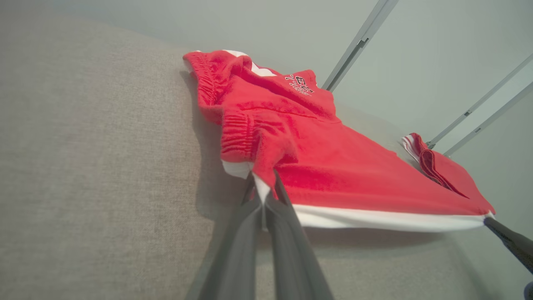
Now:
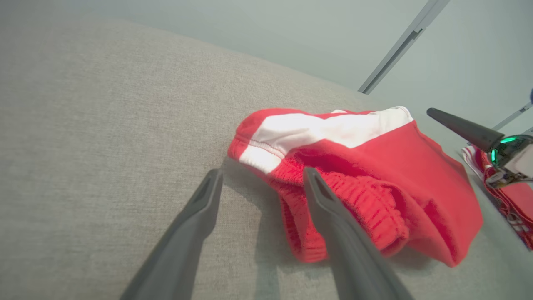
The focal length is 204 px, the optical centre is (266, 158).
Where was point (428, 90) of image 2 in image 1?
[382, 95]
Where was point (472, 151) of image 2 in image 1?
[411, 140]
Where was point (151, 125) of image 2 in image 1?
[57, 88]
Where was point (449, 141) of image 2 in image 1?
[393, 133]
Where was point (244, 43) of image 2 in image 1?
[203, 47]
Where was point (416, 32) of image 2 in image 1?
[363, 41]
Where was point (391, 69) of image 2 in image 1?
[346, 75]
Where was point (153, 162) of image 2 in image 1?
[48, 118]
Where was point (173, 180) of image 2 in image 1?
[65, 134]
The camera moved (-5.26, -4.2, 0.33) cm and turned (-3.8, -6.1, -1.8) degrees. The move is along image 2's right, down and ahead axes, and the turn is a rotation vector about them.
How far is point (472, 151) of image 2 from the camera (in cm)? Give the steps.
Match in image 1: (411, 140)
Lens distortion: too large to triangulate
Estimated depth ≈ 37.8 cm
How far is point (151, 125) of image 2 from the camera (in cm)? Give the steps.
Match in image 1: (57, 88)
Lens distortion: too large to triangulate
Estimated depth ≈ 15.4 cm
